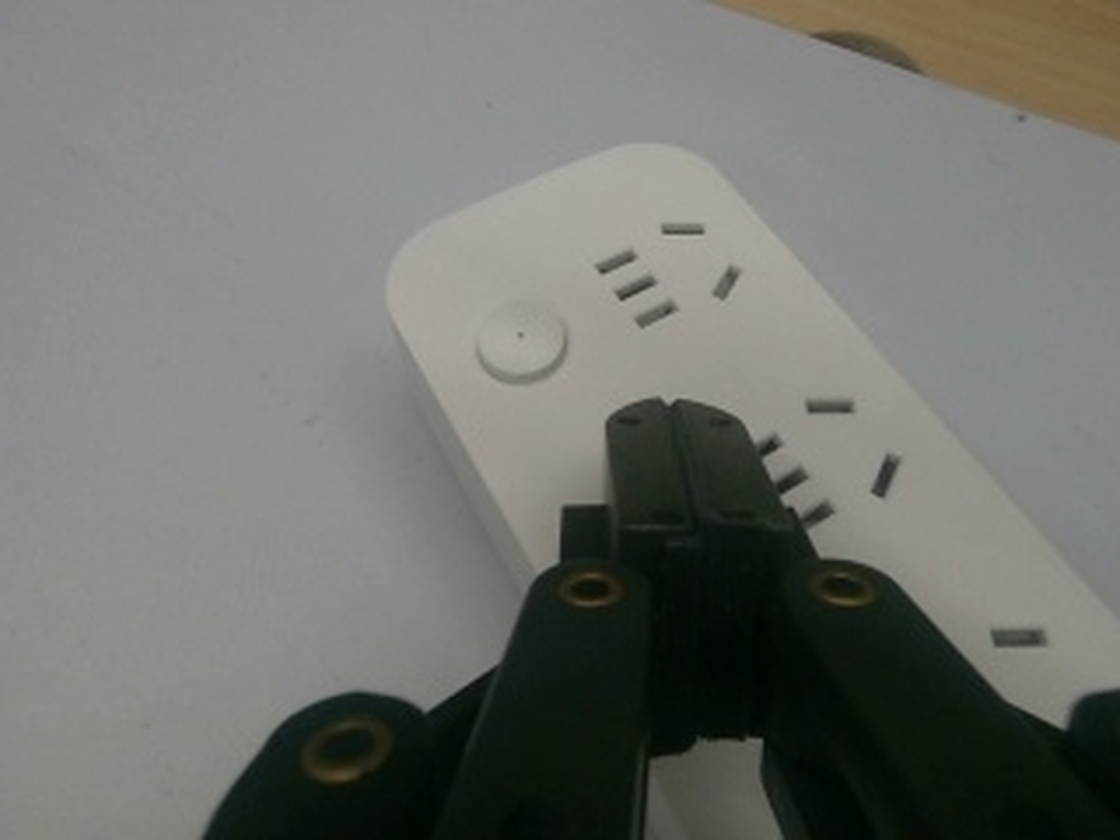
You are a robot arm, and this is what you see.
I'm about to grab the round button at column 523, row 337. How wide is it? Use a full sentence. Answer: A gripper closing on the round button at column 523, row 337 needs an opening of about 14 millimeters.
